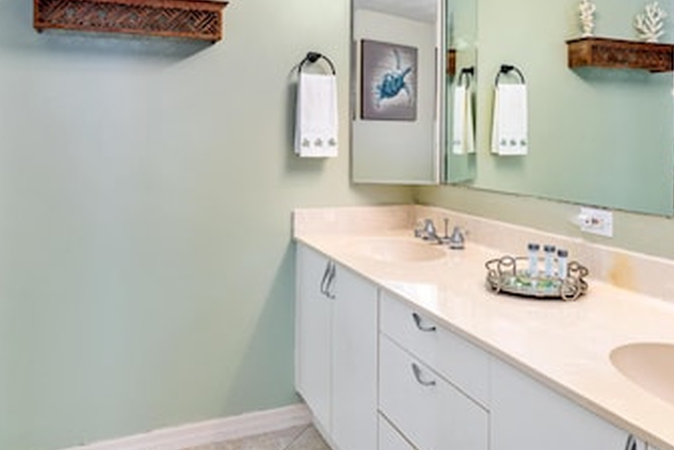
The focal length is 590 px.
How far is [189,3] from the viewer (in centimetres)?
220

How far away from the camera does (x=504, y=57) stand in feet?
6.93

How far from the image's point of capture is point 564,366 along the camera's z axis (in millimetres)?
1133

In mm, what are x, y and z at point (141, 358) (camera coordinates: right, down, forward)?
(-777, 520, 2517)

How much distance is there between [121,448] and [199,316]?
57 centimetres

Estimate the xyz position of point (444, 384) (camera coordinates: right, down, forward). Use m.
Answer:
(0.27, 0.38, 1.51)

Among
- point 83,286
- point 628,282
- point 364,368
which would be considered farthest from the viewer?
point 83,286

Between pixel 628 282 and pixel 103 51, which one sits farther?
pixel 103 51

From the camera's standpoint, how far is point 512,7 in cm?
206

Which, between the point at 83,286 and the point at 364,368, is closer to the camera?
the point at 364,368

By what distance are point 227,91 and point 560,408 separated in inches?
72.4

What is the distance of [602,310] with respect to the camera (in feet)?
4.92

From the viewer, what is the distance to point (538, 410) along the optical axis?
3.79 feet

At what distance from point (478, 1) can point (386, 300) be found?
4.15 feet

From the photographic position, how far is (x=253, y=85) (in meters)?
2.49

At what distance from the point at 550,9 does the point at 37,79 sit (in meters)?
1.87

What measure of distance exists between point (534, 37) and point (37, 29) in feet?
5.75

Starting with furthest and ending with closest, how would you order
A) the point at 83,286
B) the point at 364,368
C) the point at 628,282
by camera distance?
the point at 83,286 > the point at 364,368 > the point at 628,282

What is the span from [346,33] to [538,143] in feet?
3.46

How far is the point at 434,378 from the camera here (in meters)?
1.55

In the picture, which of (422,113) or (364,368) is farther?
(422,113)

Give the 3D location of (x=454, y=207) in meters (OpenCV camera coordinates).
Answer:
(0.52, -0.08, 2.59)

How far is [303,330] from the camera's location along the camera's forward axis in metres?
2.61
